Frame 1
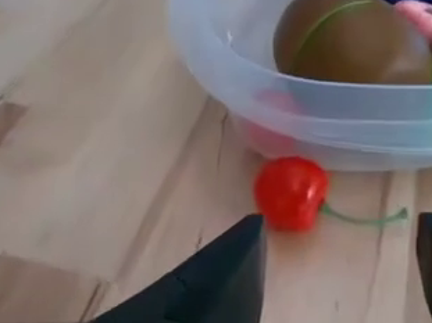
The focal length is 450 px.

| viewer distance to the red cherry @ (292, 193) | 0.149 meters. |
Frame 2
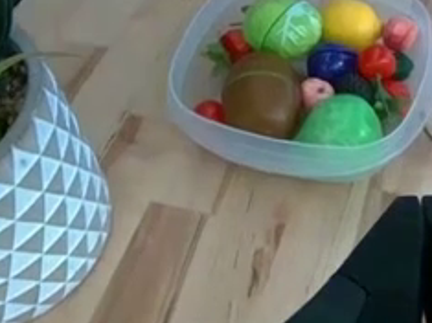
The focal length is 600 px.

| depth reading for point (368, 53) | 0.381 meters. |
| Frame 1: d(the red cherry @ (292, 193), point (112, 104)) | 0.095 meters. |
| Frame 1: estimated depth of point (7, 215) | 0.170 meters. |
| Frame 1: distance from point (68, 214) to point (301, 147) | 0.085 meters. |
